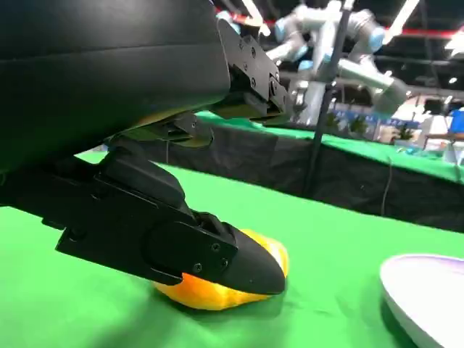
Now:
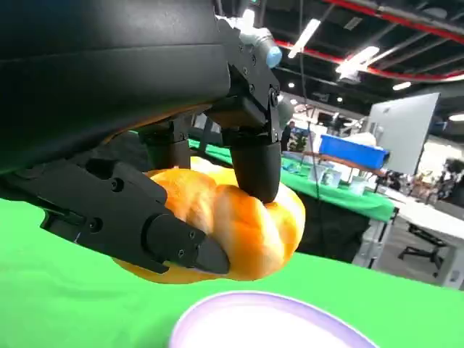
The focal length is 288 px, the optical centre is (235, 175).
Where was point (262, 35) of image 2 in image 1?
[363, 18]
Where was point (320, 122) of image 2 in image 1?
[427, 110]
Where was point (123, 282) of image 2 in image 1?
[299, 244]
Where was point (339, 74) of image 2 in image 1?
[450, 51]
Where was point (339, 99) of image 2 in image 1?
[452, 80]
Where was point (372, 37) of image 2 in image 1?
out of view
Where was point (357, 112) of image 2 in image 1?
out of view
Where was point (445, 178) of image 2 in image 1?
out of view
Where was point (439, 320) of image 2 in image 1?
out of view
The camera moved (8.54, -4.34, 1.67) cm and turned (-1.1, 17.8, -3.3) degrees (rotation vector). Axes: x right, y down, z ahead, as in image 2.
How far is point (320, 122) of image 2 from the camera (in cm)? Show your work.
In image 1: (427, 110)
Lens distortion: small
With the camera's turn undone = (427, 110) rotated by (1.1, -17.8, 3.3) degrees = (320, 121)
Parallax in y = 121 − 122 = -1 px, too small to triangulate
Estimated depth ≈ 600.1 cm
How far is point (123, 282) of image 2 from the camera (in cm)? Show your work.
In image 1: (299, 244)
Lens distortion: small
With the camera's turn undone = (299, 244) rotated by (1.1, -17.8, 3.3) degrees = (205, 238)
Parallax in x = 205 − 123 = 82 px
Pixels from centre = 205 − 235 = -30 px
Depth = (focal length × move right − pixels from centre × move ahead) / parallax = (288 × 8.54 − (-30) × 1.67) / 82 = (2459.52 − (-50.1)) / 82 = 2509.62 / 82 = 30.6 cm
